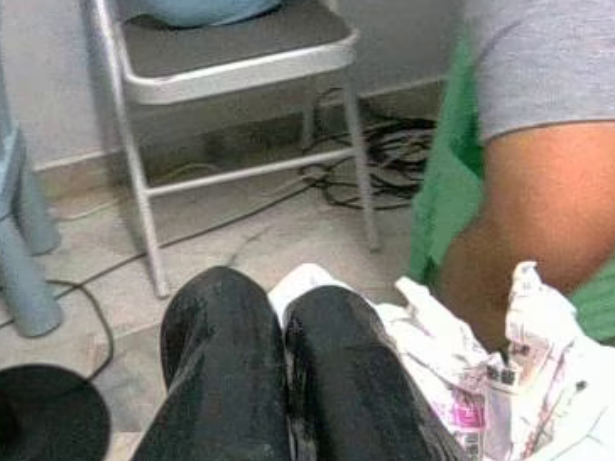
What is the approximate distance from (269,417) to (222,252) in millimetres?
1225

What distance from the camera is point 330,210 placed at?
1.37 meters

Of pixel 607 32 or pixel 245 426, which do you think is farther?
pixel 607 32

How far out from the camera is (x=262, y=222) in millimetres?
1344

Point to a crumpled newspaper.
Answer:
(576, 433)

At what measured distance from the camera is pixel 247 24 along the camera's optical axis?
113.7 cm

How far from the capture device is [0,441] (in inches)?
35.91

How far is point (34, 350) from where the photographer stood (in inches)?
43.01

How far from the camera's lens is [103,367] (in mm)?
1058

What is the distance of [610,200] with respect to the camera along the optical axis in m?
0.59

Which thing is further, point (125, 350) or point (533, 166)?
point (125, 350)

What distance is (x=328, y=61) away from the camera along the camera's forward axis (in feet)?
3.46

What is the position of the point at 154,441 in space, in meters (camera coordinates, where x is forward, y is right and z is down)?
(0.063, -0.015, 0.020)

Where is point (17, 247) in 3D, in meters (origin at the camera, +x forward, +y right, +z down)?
(1.053, -0.464, 0.027)

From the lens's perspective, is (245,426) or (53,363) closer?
(245,426)

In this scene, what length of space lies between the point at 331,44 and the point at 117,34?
36.8 cm

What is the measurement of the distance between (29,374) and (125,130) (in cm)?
43.4

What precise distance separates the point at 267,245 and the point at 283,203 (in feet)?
0.44
